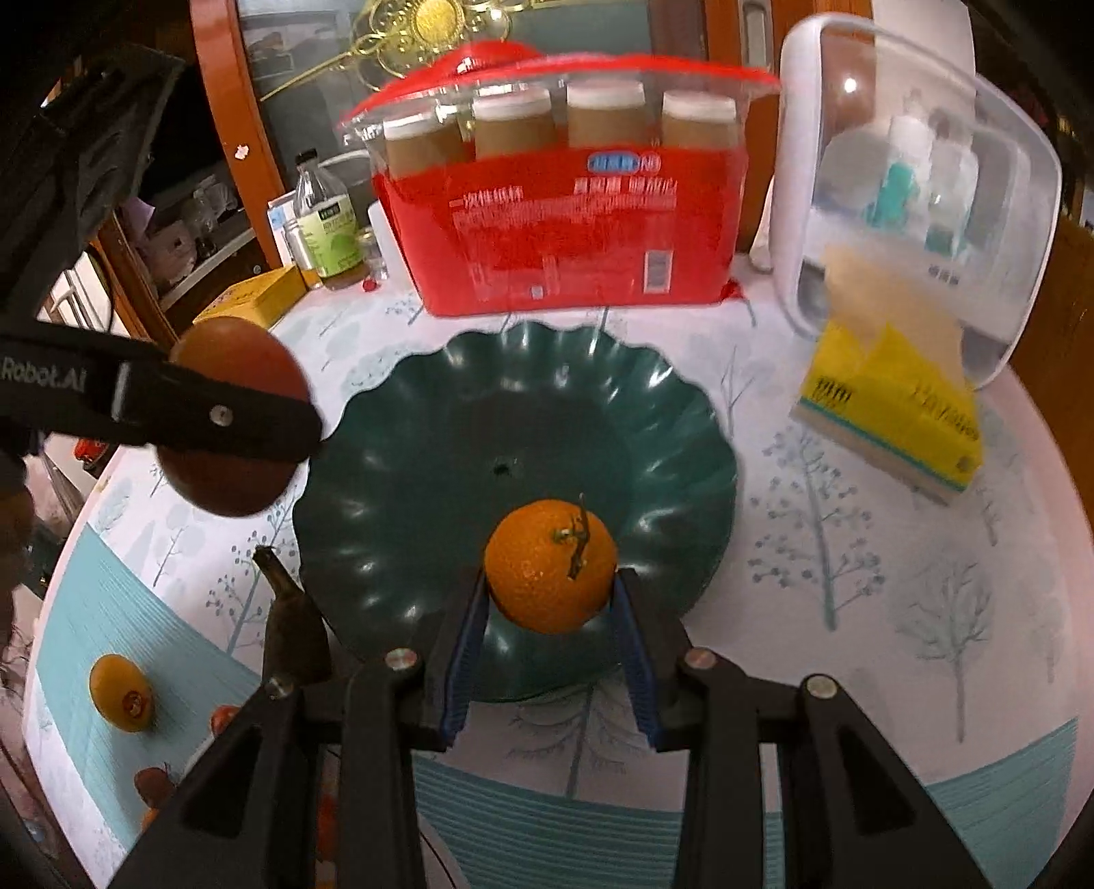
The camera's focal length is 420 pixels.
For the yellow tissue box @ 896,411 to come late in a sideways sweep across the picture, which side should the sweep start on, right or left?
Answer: left
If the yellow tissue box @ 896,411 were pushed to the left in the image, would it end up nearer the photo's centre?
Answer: yes
